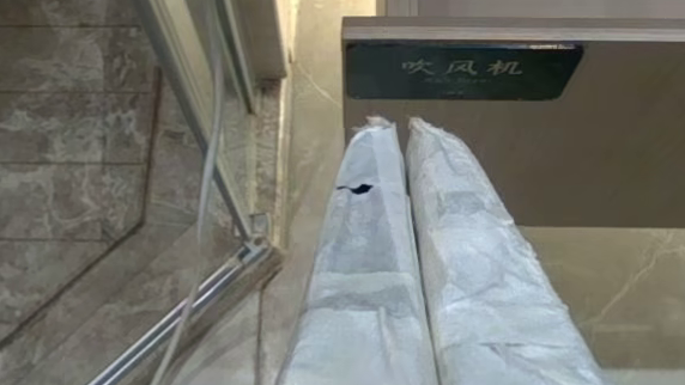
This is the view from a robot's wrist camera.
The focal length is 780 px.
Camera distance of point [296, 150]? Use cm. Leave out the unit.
81.0
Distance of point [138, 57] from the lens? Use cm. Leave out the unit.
82.2
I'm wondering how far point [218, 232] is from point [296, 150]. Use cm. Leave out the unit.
13.6
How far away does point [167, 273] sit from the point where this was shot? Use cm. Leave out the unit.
72.1
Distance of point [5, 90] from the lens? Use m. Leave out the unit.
0.805
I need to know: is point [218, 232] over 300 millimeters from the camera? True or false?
true
